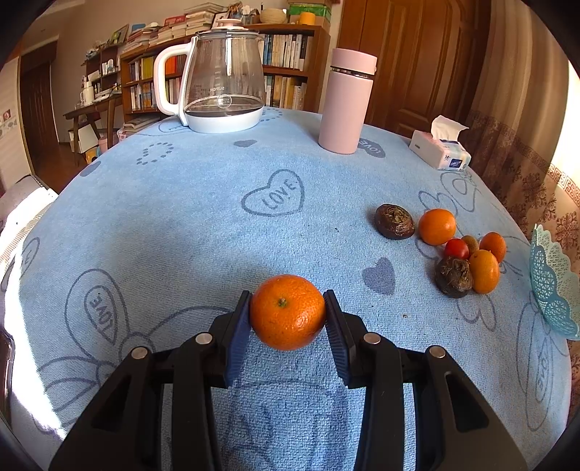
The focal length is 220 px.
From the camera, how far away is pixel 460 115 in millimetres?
820

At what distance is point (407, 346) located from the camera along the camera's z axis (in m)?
0.123

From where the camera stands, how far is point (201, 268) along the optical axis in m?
0.149

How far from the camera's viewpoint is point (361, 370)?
2.52 inches

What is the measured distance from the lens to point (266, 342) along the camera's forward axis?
0.100 metres

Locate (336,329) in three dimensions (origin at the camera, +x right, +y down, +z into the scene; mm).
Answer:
(20, 37, 86)

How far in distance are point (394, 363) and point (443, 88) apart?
140.3 centimetres

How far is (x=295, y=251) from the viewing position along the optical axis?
0.171 m

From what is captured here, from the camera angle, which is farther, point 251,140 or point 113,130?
point 113,130

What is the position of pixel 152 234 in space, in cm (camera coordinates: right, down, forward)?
(-11.3, -0.3, 16.2)

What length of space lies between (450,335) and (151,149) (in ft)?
1.306

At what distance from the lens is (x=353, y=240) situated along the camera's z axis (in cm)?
18.8

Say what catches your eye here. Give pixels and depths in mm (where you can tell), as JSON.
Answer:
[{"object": "mandarin orange", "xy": [288, 311], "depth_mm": 96}, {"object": "glass kettle", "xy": [221, 75]}, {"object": "tissue pack", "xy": [440, 146], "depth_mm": 324}, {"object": "pink flask", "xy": [346, 101], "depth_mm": 258}]

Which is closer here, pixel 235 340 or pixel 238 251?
pixel 235 340

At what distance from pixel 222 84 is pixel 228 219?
25.6 centimetres

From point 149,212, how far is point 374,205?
22.8 centimetres

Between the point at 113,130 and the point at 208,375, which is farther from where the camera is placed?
the point at 113,130

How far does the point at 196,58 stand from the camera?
0.247 meters
